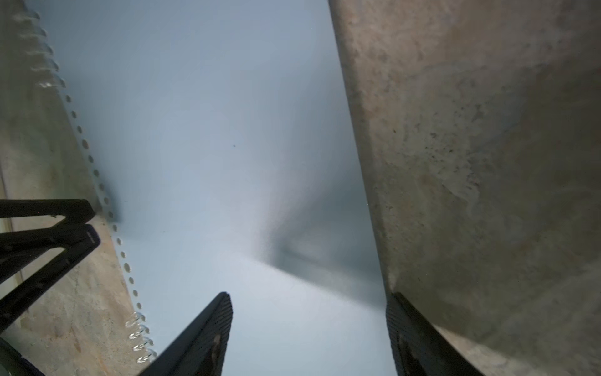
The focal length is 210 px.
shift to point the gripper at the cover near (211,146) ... Left: 5.1 cm / up: 5.5 cm.
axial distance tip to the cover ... 4.8 cm.
